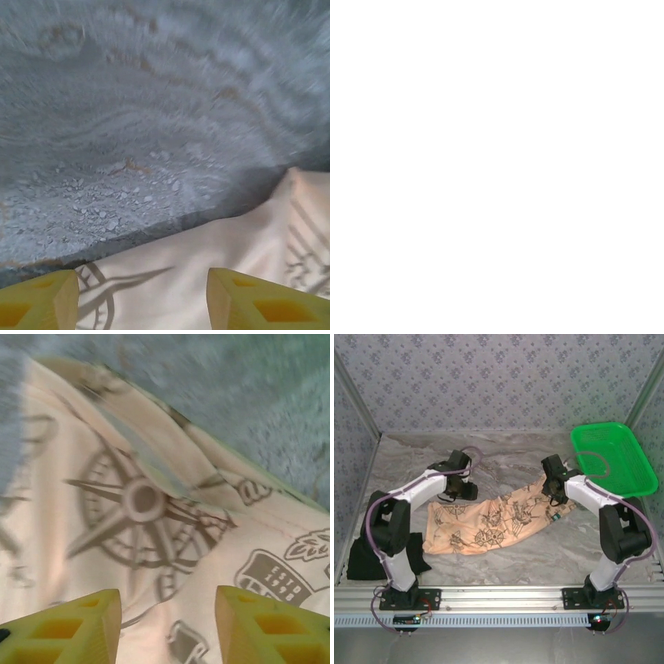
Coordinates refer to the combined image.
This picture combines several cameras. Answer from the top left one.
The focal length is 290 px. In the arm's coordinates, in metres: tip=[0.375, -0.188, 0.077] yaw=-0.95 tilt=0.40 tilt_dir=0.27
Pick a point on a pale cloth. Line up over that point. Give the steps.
Pale cloth: pixel (207, 257)
Going straight down, the gripper lands at: (126, 236)
Error right in the picture ~ 0.041 m
Error up in the picture ~ -0.011 m
Picture right, in the arm's axes = (cos(yaw), sin(yaw)) = (cos(-0.95), sin(-0.95)) = (0.582, -0.813)
Picture up, in the arm's axes = (-sin(yaw), cos(yaw)) = (0.813, 0.582)
Move = error right * picture right + error up * picture up = 0.041 * (0.582, -0.813) + (-0.011) * (0.813, 0.582) = (0.015, -0.040) m
Goal = tip + move = (0.375, -0.188) + (0.015, -0.040) = (0.390, -0.228) m
Length of the move = sqrt(0.015**2 + (-0.040)**2) = 0.043 m
Already lined up (within 0.02 m)? 0.043 >= 0.02, so no
